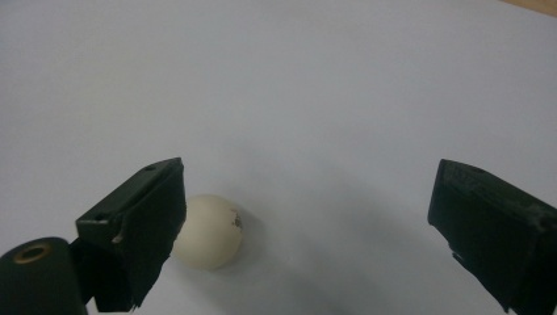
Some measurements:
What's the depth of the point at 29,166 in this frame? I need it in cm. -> ~20.2 cm
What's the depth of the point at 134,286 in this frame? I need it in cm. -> ~6.5 cm
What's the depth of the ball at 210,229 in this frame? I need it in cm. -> ~14.6 cm
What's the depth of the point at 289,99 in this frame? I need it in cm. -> ~23.9 cm
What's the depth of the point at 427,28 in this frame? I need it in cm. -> ~29.3 cm
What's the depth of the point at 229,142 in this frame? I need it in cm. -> ~21.5 cm
